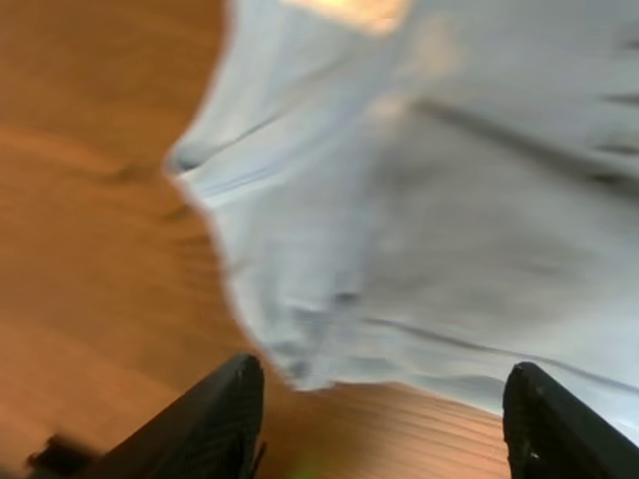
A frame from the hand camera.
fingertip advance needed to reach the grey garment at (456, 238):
8.9 cm
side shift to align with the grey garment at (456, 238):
2.6 cm right
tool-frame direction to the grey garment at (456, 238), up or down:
down
